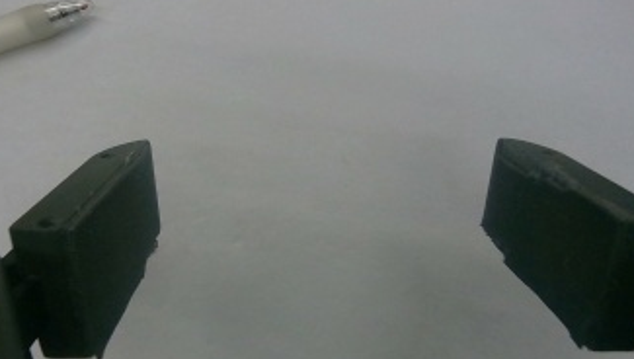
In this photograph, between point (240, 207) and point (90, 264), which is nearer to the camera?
point (90, 264)

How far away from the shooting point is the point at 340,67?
152 millimetres

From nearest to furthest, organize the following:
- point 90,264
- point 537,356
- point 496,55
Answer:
point 90,264 → point 537,356 → point 496,55

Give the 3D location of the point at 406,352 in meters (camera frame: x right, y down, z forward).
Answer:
(0.023, 0.044, 0.112)

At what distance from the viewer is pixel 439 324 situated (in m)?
0.116

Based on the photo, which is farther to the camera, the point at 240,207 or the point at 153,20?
the point at 153,20

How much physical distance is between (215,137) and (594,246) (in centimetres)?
10.3

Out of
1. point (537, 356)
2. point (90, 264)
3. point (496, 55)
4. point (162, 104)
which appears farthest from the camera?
point (496, 55)

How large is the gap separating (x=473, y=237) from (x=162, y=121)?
0.338ft

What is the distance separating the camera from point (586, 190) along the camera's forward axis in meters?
0.073

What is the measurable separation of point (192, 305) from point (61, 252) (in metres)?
0.056

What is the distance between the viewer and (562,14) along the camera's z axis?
171 mm

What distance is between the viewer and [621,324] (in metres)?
0.071

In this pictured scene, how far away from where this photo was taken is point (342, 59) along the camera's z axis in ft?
0.504

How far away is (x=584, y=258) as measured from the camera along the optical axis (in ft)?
0.241

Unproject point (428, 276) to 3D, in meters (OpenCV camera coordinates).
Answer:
(0.031, 0.027, 0.121)

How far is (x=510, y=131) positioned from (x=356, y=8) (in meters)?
0.074

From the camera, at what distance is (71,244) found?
0.061 m

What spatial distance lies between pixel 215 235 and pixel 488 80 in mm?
109

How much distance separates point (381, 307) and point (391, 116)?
0.206 ft

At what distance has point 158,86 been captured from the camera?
142 mm

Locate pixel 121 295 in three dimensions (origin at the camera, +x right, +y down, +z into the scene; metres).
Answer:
(-0.036, 0.021, 0.077)
